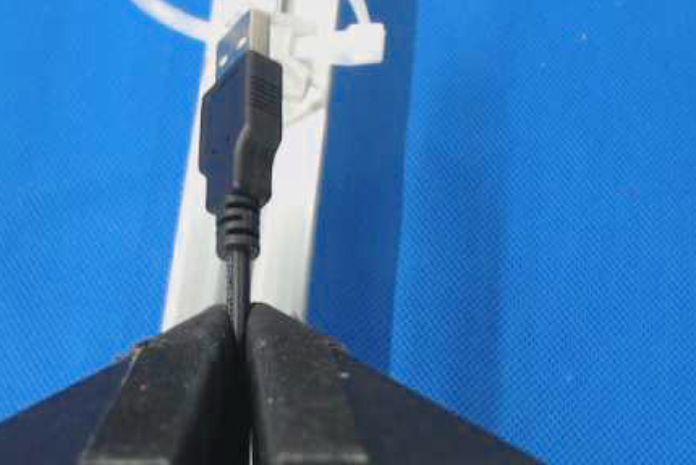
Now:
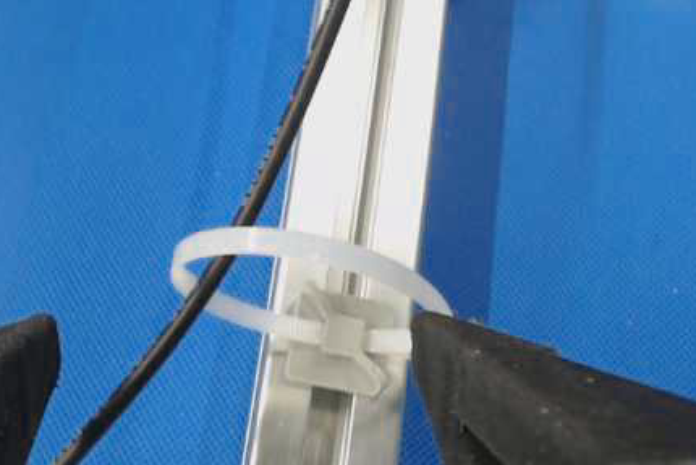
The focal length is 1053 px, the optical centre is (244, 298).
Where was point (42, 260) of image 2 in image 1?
[4, 23]
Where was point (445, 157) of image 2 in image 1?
out of view
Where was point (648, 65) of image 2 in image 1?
out of view
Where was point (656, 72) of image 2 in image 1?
out of view
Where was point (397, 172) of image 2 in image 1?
out of view
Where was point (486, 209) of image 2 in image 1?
out of view
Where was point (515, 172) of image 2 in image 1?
out of view
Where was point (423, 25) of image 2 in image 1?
out of view
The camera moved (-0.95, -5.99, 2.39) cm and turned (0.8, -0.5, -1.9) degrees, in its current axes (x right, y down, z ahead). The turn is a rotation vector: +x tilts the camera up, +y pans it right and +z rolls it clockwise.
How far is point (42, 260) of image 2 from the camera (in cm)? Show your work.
In image 1: (4, 23)
Lens distortion: small
With the camera's turn undone = (4, 23) rotated by (-0.8, 0.5, 1.9) degrees = (23, 32)
Shift in y = 32 - 260 = -228 px
Pixels from centre = 32 - 298 = -266 px
Depth = (focal length × move down - pixels from centre × move ahead) / shift = (1053 × (-5.99) - (-266) × 2.39) / (-228) = (-6307.47 - (-635.74)) / (-228) = -5671.73 / (-228) = 24.9 cm
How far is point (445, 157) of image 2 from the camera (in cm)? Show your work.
In image 1: out of view, so can't triangulate
Depth ≈ 26.3 cm
